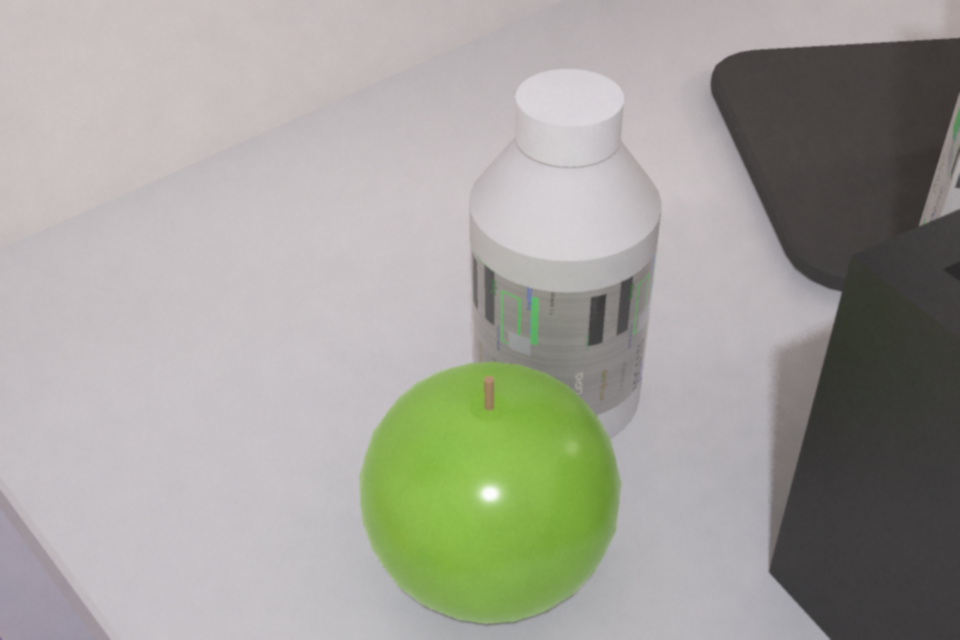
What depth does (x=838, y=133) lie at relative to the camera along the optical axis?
1.624 feet

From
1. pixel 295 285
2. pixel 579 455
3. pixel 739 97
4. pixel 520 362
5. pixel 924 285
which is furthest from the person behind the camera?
pixel 739 97

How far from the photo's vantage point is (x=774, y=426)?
38.4 centimetres

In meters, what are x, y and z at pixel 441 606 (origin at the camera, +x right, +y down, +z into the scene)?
(-0.010, 0.075, 0.305)

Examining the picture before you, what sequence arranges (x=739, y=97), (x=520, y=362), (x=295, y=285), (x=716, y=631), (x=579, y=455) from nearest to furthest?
(x=579, y=455)
(x=716, y=631)
(x=520, y=362)
(x=295, y=285)
(x=739, y=97)

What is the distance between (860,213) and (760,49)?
0.426ft

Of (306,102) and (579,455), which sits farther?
(306,102)

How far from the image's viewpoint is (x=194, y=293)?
17.24 inches

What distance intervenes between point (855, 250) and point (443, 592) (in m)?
0.226

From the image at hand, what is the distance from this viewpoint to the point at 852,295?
0.870 ft

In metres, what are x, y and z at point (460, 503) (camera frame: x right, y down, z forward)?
(-0.005, 0.046, 0.288)

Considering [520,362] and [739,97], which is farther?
[739,97]

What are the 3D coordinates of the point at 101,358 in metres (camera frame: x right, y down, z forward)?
(-0.135, 0.014, 0.412)

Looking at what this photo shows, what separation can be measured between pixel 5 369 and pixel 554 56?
0.296 m

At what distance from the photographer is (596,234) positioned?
1.059 feet

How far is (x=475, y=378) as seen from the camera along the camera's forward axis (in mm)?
311

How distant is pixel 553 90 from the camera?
323mm

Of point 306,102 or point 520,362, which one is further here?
point 306,102

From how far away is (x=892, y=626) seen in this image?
11.67 inches

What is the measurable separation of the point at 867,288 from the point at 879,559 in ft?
0.247

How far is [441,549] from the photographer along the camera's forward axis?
0.291 m

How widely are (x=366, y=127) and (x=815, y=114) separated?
0.198 meters

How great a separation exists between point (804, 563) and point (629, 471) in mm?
67
